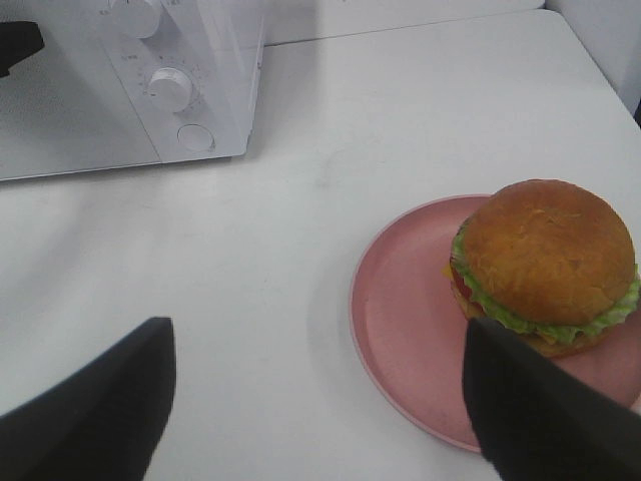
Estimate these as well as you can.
The difference in camera distance, the pink plate at pixel (x=401, y=332) minus the spot at (x=594, y=415), is 304 mm.
Along the camera's viewing axis, the burger at pixel (x=547, y=263) is 302 mm out.
Measured from the camera, the spot at (x=311, y=37) is 711 mm away.
Out of the spot at (x=373, y=31) and the spot at (x=125, y=357), closest to the camera is the spot at (x=125, y=357).
